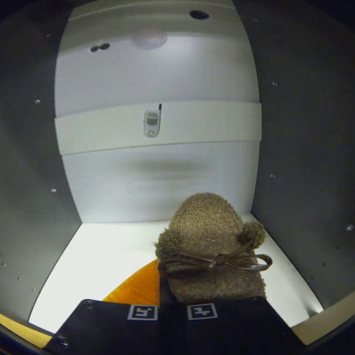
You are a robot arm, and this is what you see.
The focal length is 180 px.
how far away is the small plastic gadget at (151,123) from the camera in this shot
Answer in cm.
About 26.1 centimeters from the camera.
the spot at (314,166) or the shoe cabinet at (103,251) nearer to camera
The spot at (314,166) is in front.
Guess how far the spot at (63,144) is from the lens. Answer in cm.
Depth: 26.0 centimeters.
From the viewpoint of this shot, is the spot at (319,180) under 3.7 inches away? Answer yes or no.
no
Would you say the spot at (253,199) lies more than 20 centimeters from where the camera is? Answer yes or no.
yes
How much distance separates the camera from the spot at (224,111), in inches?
Approximately 10.2 inches.
